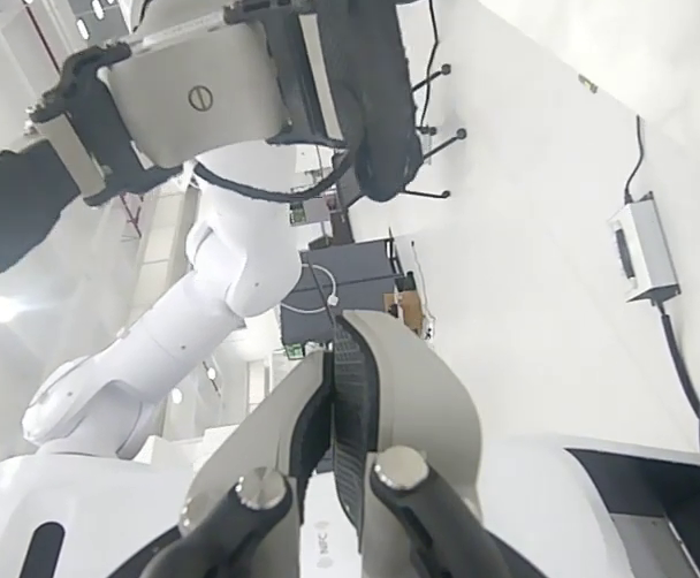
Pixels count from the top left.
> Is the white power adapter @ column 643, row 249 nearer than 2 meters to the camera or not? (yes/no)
Yes
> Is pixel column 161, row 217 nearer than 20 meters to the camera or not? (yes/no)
Yes
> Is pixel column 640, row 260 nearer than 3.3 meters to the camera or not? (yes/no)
Yes
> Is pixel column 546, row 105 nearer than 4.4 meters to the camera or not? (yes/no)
Yes
